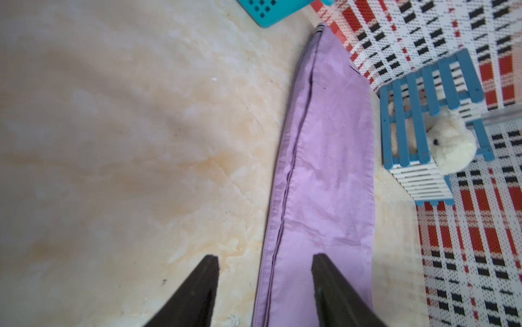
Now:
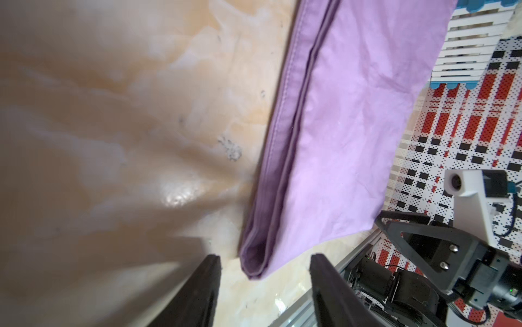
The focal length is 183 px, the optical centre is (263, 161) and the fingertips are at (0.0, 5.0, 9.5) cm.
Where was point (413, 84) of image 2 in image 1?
[362, 238]
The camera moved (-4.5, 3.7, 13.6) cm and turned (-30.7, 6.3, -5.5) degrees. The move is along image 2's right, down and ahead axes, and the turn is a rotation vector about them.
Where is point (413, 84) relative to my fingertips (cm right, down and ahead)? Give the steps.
Match in image 1: (362, 238)
Lens distortion: small
With the camera's turn undone = (362, 238) rotated by (30.7, -6.3, 5.5) degrees = (328, 142)
Parallax in x = 328 - 413 = -85 px
Pixels from centre = 328 - 263 = 65 px
Depth = (focal length * move right - pixels from centre * move ahead) / parallax = (183 * (-4.5) - 65 * 13.6) / (-85) = (-823.5 - 884) / (-85) = -1707.5 / (-85) = 20.1 cm
Right of the camera ≈ 16.5 cm
Down from the camera ≈ -7.9 cm
Offset = (right, down, depth) - fingertips = (16.5, -7.9, 20.1) - (0.0, 5.0, 9.5) = (16.5, -12.9, 10.6) cm
Between the fingers? no
